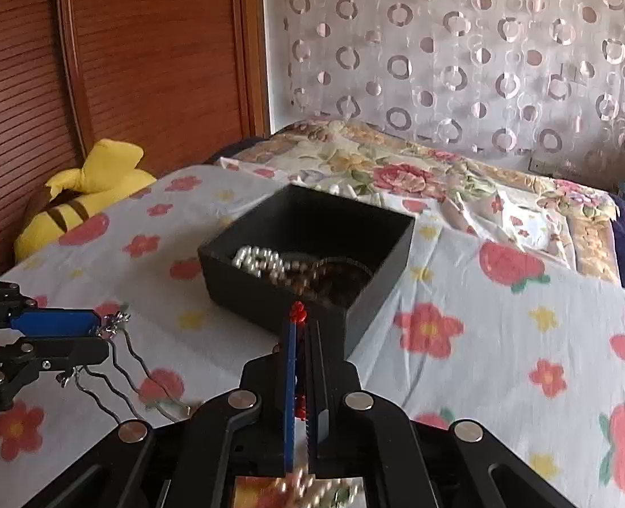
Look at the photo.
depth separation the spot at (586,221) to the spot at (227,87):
327 mm.
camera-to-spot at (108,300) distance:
284 mm.
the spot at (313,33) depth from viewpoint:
1861 mm.
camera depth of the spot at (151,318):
268 mm.
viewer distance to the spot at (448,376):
222 mm.
